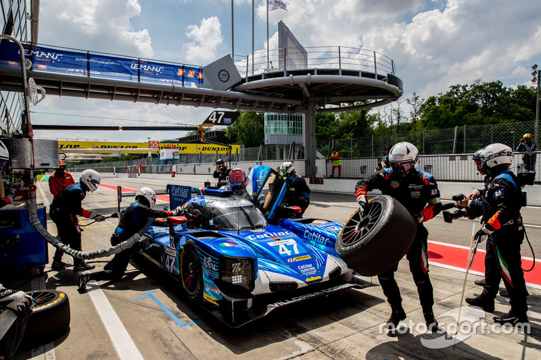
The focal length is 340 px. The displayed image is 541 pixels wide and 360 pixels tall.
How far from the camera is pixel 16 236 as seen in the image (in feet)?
17.2

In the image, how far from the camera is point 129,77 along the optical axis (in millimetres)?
15953

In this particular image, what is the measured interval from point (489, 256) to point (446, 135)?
12406 mm

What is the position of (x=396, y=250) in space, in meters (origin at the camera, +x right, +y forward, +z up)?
(1.12, 3.02, -0.62)

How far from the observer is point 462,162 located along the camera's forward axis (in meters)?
14.3

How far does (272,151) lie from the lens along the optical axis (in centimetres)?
2442

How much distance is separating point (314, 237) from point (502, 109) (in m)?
55.3

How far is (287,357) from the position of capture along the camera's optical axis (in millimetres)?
3025

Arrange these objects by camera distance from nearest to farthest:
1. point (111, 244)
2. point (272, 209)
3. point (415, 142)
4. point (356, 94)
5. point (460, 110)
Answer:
point (111, 244)
point (272, 209)
point (415, 142)
point (356, 94)
point (460, 110)

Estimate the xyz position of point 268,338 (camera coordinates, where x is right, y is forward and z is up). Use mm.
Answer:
(-17, 3410, -1581)

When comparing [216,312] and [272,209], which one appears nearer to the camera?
[216,312]

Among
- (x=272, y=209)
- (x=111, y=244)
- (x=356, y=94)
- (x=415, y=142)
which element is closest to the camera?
(x=111, y=244)

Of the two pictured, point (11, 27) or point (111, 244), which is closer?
point (111, 244)

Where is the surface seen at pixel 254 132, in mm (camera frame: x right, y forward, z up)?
(-3390, 72812, 10241)

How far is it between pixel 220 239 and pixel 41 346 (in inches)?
80.9

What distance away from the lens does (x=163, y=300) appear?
442 centimetres

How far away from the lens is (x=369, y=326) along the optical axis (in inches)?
142

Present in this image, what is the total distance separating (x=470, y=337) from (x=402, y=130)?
60.5 metres

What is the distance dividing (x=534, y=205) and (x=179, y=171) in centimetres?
3486

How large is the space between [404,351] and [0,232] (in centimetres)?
569

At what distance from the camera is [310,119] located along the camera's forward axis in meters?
21.2

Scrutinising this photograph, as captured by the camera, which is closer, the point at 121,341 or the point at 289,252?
the point at 121,341

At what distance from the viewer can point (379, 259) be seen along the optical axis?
302 centimetres
